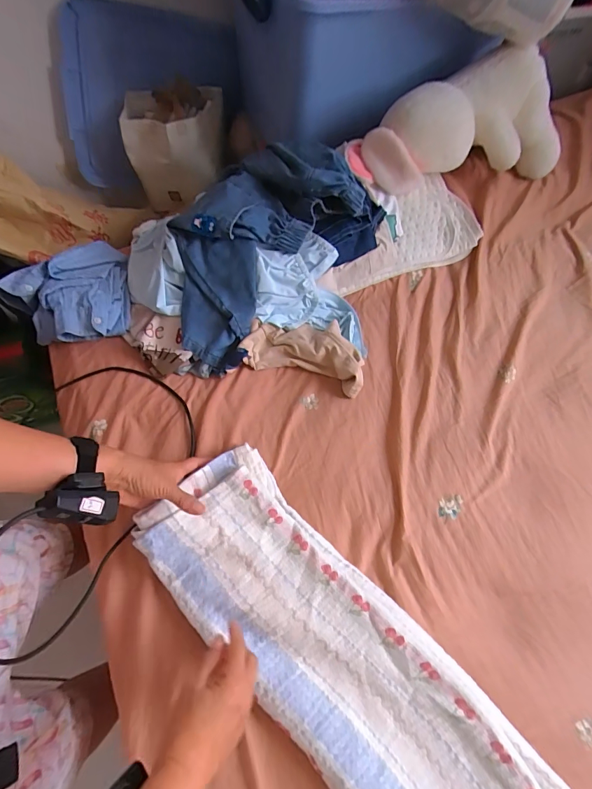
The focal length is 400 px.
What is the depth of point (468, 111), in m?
0.63
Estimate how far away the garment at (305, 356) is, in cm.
62.4
